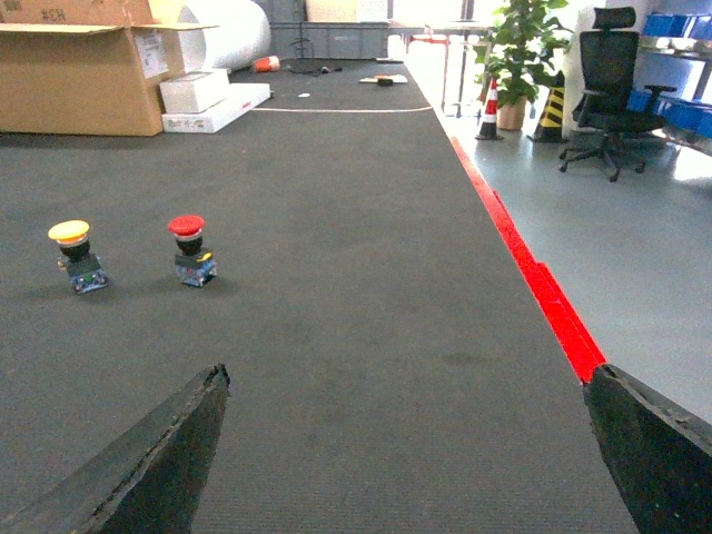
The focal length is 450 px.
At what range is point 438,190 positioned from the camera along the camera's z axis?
0.831 m

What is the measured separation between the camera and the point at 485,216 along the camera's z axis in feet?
2.415

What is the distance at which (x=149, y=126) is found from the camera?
112.6 cm

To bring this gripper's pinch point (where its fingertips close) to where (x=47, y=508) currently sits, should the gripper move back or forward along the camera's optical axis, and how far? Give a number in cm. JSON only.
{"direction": "back", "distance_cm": 4.0}

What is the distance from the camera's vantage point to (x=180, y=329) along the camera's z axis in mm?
460

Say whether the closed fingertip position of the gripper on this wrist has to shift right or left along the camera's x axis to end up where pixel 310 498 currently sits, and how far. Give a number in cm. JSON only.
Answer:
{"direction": "left", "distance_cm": 4.6}

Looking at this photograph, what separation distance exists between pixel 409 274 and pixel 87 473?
20.05 inches

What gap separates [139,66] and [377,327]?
3.223 ft

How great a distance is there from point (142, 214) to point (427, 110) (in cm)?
97.6

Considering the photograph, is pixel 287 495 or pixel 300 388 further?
pixel 300 388

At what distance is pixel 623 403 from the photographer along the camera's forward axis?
8.8 centimetres

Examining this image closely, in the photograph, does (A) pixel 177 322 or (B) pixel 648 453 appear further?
(A) pixel 177 322

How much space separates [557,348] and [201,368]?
34.2 centimetres

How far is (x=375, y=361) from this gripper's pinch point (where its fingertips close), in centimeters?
32.6

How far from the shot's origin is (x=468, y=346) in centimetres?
44.3

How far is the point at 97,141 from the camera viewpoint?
3.618ft

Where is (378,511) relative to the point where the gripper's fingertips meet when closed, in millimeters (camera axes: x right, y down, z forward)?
(1, 135, 198)

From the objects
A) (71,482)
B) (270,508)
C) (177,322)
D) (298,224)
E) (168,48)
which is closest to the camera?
(71,482)

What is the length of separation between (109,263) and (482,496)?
520 millimetres

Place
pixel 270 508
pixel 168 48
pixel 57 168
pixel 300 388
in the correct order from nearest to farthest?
pixel 270 508, pixel 300 388, pixel 57 168, pixel 168 48

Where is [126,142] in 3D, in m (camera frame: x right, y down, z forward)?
(-0.584, -0.329, 1.093)

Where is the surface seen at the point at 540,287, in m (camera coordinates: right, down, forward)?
(0.214, 0.013, 0.545)

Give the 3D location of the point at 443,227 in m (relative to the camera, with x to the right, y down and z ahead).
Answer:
(0.122, -0.076, 0.694)

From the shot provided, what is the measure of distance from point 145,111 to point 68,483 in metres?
1.236

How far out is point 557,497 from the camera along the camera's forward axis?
308 mm

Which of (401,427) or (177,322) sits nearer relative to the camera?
(401,427)

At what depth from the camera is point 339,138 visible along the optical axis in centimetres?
112.9
